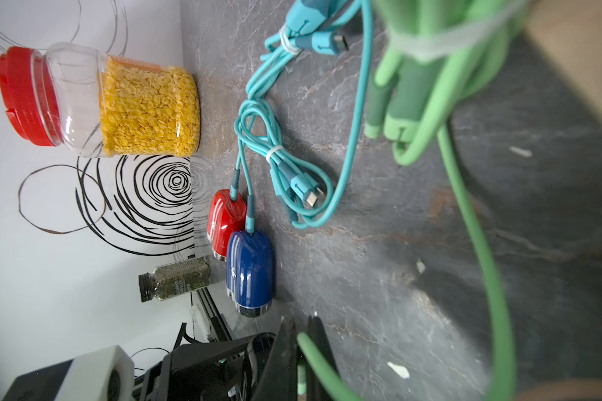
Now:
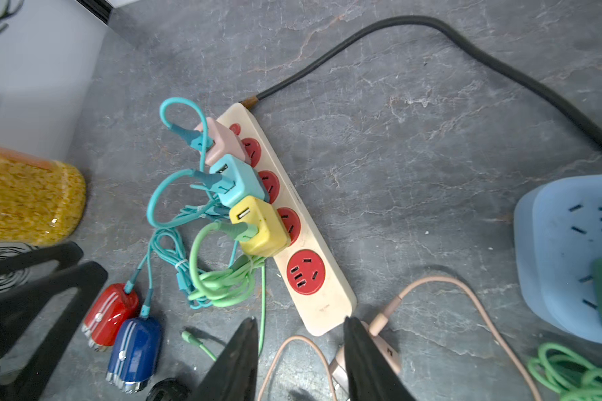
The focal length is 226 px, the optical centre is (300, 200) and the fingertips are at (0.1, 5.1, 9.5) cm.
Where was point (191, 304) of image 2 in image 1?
[294, 220]
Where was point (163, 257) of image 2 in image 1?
[253, 147]
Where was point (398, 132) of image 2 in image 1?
out of view
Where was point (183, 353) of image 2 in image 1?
[299, 286]
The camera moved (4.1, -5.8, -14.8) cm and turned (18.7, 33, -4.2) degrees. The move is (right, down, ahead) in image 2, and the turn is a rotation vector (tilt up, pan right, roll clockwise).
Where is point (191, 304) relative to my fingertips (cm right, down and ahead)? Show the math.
Match in image 1: (294, 220)
Lens distortion: small
Without the rotation = (294, 220) rotated by (-18.7, -33, 4.2) degrees = (129, 310)
Parallax in x = 129 - 191 = -62 px
Pixels from centre = 129 - 300 = -171 px
Depth = (focal length · move right - pixels from centre · move ahead) / parallax = (226 · 4.1 - (-171) · (-14.8)) / (-62) = (926.6 - 2530.8) / (-62) = -1604.2 / (-62) = 25.9 cm
Right of the camera ≈ -12.4 cm
Down from the camera ≈ 11.1 cm
From the fingertips = (right, down, depth) - fingertips = (-12.4, 11.1, 25.9) - (0.1, 5.1, 9.5) = (-12.5, 6.0, 16.4) cm
Between the fingers? no
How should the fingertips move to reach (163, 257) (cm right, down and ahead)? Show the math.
Match in image 1: (253, 147)
Lens distortion: small
Without the rotation = (253, 147) rotated by (-18.7, -33, 4.2) degrees = (83, 208)
Parallax in x = 83 - 163 = -80 px
Pixels from centre = 83 - 300 = -217 px
Depth = (focal length · move right - pixels from centre · move ahead) / parallax = (226 · 4.1 - (-217) · (-14.8)) / (-80) = (926.6 - 3211.6) / (-80) = -2285 / (-80) = 28.6 cm
Right of the camera ≈ -17.3 cm
Down from the camera ≈ 6.7 cm
From the fingertips = (right, down, depth) - fingertips = (-17.3, 6.7, 28.6) - (0.1, 5.1, 9.5) = (-17.4, 1.6, 19.1) cm
Between the fingers? no
